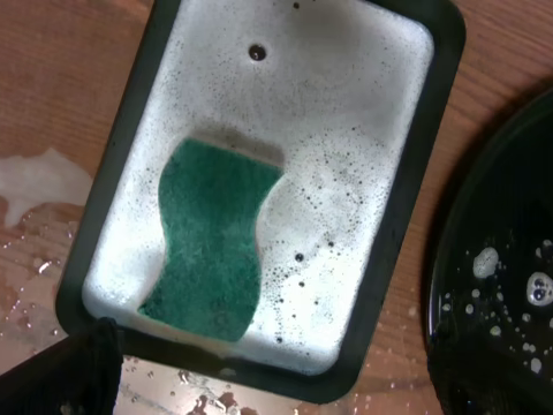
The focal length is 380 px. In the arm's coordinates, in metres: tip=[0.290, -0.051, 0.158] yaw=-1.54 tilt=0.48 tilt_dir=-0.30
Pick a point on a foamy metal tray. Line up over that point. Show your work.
Foamy metal tray: pixel (366, 104)
Going straight down, the gripper lands at: (235, 258)
Gap right in the image ≈ 0.089 m
Gap up in the image ≈ 0.105 m
Image right, in the arm's axes = (cos(yaw), sin(yaw)) = (cos(-1.54), sin(-1.54)) = (0.031, -1.000)
Image up, in the arm's axes = (-sin(yaw), cos(yaw)) = (1.000, 0.031)
Move = gap right × image right + gap up × image up = 0.089 × (0.031, -1.000) + 0.105 × (1.000, 0.031) = (0.108, -0.086) m
New position = tip + move = (0.290, -0.051) + (0.108, -0.086) = (0.398, -0.137) m
Length of the move = √(0.108² + (-0.086)²) = 0.138 m
Lined up before moving (within 0.02 m)? 0.138 ≥ 0.02, so no
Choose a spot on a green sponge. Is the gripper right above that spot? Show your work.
Green sponge: pixel (211, 235)
Going straight down, the gripper lands at: (235, 258)
Gap right in the image ≈ -0.016 m
Gap up in the image ≈ 0.015 m
Image right, in the arm's axes = (cos(yaw), sin(yaw)) = (cos(-1.54), sin(-1.54)) = (0.031, -1.000)
Image up, in the arm's axes = (-sin(yaw), cos(yaw)) = (1.000, 0.031)
Move = gap right × image right + gap up × image up = -0.016 × (0.031, -1.000) + 0.015 × (1.000, 0.031) = (0.015, 0.016) m
New position = tip + move = (0.290, -0.051) + (0.015, 0.016) = (0.305, -0.035) m
Length of the move = √(0.015² + 0.016²) = 0.022 m
Lined up (within 0.02 m)? 0.022 ≥ 0.02, so no
